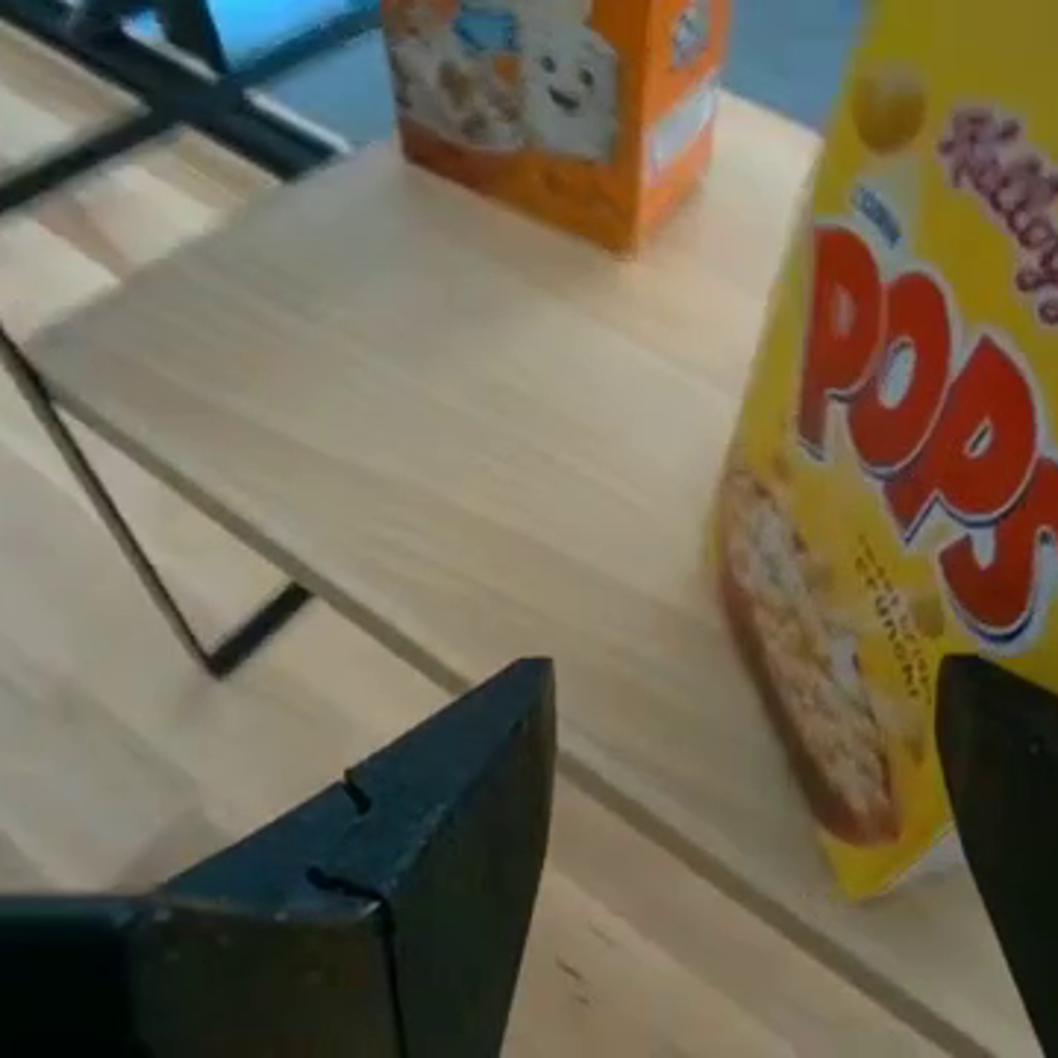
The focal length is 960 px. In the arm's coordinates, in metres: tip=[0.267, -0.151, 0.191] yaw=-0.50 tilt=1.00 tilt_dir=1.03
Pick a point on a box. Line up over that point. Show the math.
Box: pixel (553, 89)
Spot straight below the gripper: (709, 858)
Gap right in the picture ≈ -0.035 m
Gap up in the picture ≈ 0.155 m
Picture right, in the arm's axes = (cos(yaw), sin(yaw)) = (cos(-0.50), sin(-0.50)) = (0.878, -0.479)
Picture up, in the arm's axes = (-sin(yaw), cos(yaw)) = (0.479, 0.878)
Move = gap right × picture right + gap up × picture up = -0.035 × (0.878, -0.479) + 0.155 × (0.479, 0.878) = (0.044, 0.153) m
Target = tip + move = (0.267, -0.151) + (0.044, 0.153) = (0.311, 0.002) m
Length of the move = √(0.044² + 0.153²) = 0.159 m
Lined up before the move (within 0.02 m)? 0.159 ≥ 0.02, so no
